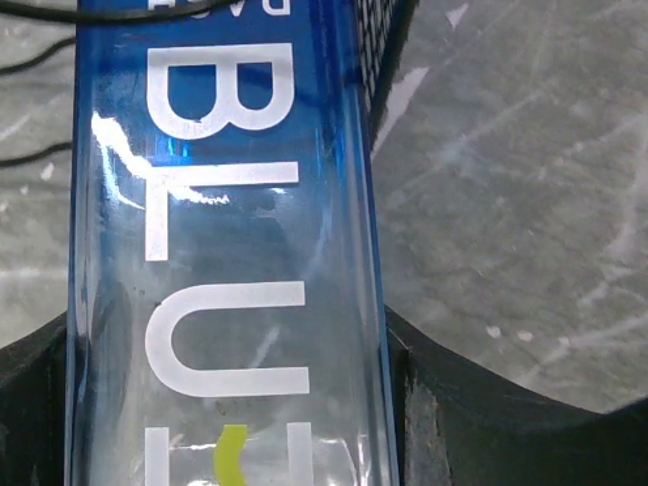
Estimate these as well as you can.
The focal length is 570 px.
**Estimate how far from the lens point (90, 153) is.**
106 millimeters.

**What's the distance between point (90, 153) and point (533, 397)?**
88 millimeters.

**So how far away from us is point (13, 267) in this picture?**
201 millimeters.

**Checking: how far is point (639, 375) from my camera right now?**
205 millimeters.

